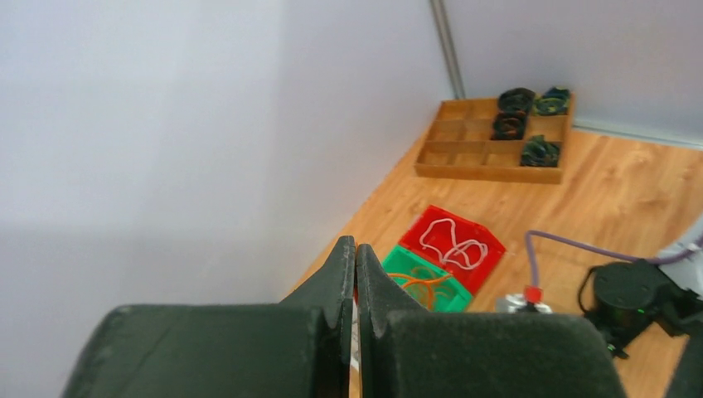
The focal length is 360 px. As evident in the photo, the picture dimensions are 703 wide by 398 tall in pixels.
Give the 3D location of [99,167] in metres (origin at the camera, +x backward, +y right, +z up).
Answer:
(-0.559, -0.407, 0.055)

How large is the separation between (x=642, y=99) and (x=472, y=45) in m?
0.421

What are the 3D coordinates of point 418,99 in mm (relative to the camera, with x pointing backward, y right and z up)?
(-1025, 173, 294)

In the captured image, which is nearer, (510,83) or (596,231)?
(596,231)

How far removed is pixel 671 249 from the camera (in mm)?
406

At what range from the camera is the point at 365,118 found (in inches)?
35.84

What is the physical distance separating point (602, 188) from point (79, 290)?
3.299 feet

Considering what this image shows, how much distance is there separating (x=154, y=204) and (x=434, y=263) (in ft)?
1.748

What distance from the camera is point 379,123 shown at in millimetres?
950

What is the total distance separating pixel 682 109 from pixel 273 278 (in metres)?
0.982

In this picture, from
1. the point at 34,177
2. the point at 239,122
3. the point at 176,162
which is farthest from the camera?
the point at 239,122

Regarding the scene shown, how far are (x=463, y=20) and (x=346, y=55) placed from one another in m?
0.353

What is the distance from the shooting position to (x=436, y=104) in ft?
3.569

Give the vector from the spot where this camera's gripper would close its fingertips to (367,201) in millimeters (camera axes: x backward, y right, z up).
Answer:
(-851, 28, 21)

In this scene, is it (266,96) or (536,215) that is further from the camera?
(536,215)

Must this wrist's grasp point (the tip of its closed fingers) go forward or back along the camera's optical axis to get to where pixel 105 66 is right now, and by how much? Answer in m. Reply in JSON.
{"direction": "forward", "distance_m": 0.375}

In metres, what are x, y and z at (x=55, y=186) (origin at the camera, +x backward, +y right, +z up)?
(-0.528, -0.451, 0.025)

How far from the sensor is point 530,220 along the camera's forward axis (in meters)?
0.767

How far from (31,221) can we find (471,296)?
2.408 feet

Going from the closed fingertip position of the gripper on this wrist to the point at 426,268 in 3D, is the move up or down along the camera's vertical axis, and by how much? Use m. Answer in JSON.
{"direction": "down", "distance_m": 0.112}

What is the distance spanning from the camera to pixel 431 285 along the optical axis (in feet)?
2.443

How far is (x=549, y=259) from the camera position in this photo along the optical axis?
699mm

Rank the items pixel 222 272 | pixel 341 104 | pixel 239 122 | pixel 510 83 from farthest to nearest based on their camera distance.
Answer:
pixel 510 83, pixel 341 104, pixel 222 272, pixel 239 122

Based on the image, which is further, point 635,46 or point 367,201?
point 367,201

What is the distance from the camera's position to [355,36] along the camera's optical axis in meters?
0.812

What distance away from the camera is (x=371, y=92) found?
0.897m

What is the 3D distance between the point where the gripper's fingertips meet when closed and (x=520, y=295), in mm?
381
